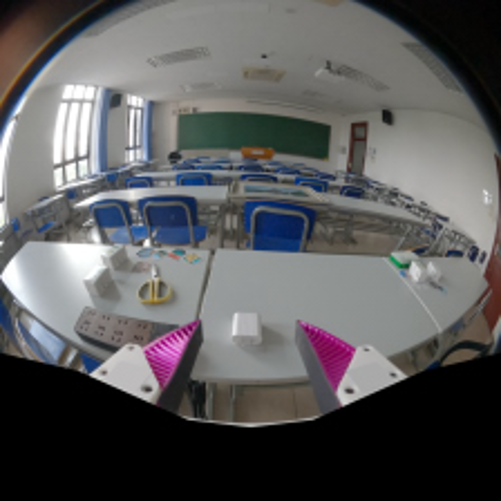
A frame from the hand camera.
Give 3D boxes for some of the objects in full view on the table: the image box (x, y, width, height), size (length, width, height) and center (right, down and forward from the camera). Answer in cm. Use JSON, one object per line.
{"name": "white box", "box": [233, 313, 29, 34], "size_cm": [4.8, 4.6, 2.7], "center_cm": [-0.6, 14.0, 32.4]}

